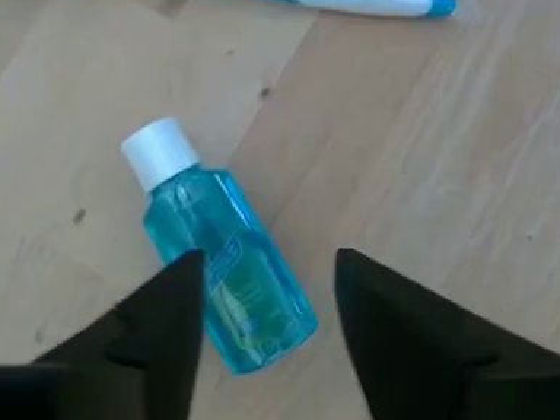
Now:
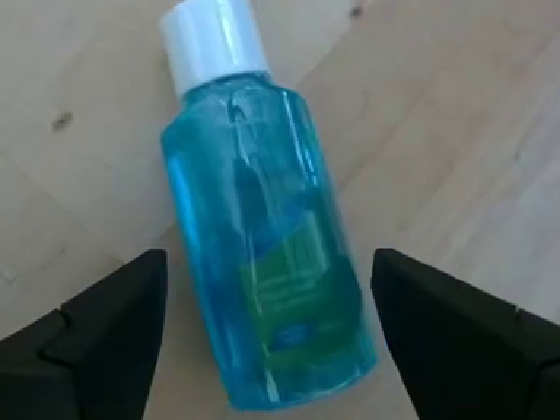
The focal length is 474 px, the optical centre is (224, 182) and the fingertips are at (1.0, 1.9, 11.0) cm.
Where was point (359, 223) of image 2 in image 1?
[289, 243]
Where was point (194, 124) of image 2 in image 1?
[161, 210]
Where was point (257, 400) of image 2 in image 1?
[244, 366]
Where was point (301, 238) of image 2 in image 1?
[245, 264]
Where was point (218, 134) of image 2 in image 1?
[177, 213]
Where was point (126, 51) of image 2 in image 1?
[109, 161]
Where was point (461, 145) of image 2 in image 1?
[360, 170]
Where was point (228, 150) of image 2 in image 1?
[186, 223]
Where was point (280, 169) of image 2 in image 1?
[222, 226]
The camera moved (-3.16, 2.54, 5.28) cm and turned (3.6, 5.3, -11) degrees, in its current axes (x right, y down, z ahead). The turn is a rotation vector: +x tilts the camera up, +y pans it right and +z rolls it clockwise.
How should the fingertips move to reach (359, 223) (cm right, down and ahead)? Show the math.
In image 1: (289, 243)
Lens distortion: small
Corrected for the turn = (289, 243) rotated by (-3.6, -5.3, 11) degrees = (230, 280)
Parallax in x = 230 - 359 = -129 px
Pixels from centre = 230 - 224 = 6 px
Depth = (focal length * move right - pixels from centre * move ahead) / parallax = (474 * (-3.16) - 6 * 5.28) / (-129) = (-1497.84 - 31.68) / (-129) = -1529.52 / (-129) = 11.9 cm
Right of the camera = (x - centre x) * depth / focal length = (359 - 224) * 11.9 / 474 = 3.4 cm
Down from the camera = (y - centre y) * depth / focal length = (223 - 182) * 11.9 / 474 = 1.0 cm
Offset = (right, down, depth) - fingertips = (3.4, 1.0, 11.9) - (1.0, 1.9, 11.0) = (2.4, -0.9, 0.9) cm
Between the fingers? maybe
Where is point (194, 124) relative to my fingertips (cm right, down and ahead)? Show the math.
In image 1: (161, 210)
Lens distortion: small
Corrected for the turn = (161, 210) rotated by (-3.6, -5.3, 11) degrees = (108, 224)
Parallax in y = 224 - 124 = 100 px
Pixels from centre = 224 - 182 = 42 px
Depth = (focal length * move down - pixels from centre * move ahead) / parallax = (474 * 2.54 - 42 * 5.28) / 100 = (1203.96 - 221.76) / 100 = 982.2 / 100 = 9.8 cm
Right of the camera = (x - centre x) * depth / focal length = (194 - 224) * 9.8 / 474 = -0.6 cm
Down from the camera = (y - centre y) * depth / focal length = (124 - 182) * 9.8 / 474 = -1.2 cm
Offset = (right, down, depth) - fingertips = (-0.6, -1.2, 9.8) - (1.0, 1.9, 11.0) = (-1.6, -3.1, -1.2) cm
Between the fingers? no
